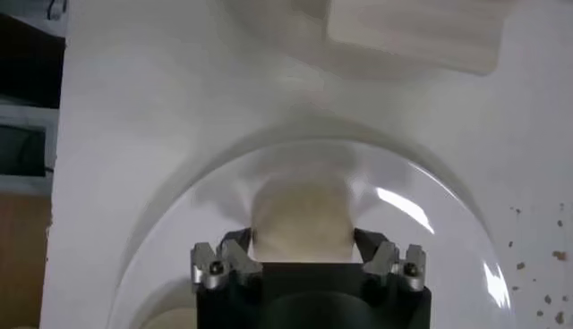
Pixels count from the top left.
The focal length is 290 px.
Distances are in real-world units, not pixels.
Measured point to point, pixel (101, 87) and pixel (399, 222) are 0.27 metres apart.
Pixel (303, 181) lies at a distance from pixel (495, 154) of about 0.18 metres.
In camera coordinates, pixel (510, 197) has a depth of 0.27 metres.
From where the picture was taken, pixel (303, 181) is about 0.24 metres away.
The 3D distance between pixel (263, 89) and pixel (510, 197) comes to 0.24 metres.
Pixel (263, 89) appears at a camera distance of 0.25 metres.
